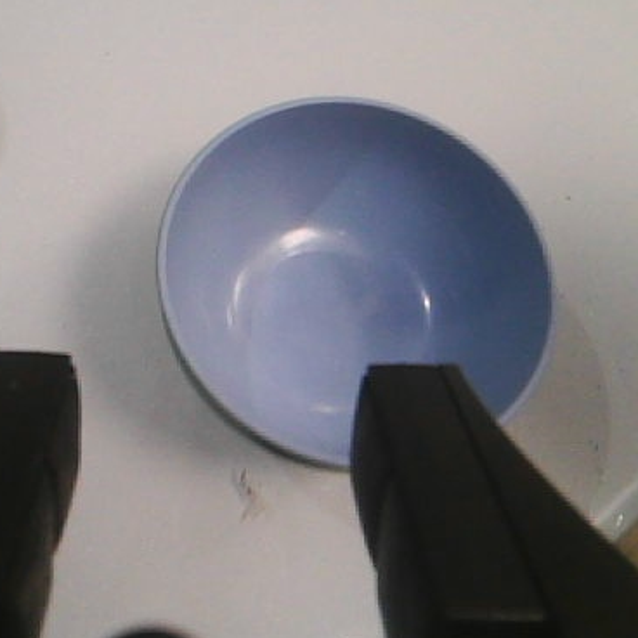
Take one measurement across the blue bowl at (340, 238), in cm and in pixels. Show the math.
Real size ≈ 13.4 cm
Opposite edges: (168, 330), (529, 218)
Size in the image = √((529 - 168)² + (330 - 218)²) = 378 px
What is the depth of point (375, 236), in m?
0.340
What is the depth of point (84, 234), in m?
0.362
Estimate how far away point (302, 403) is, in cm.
31.2
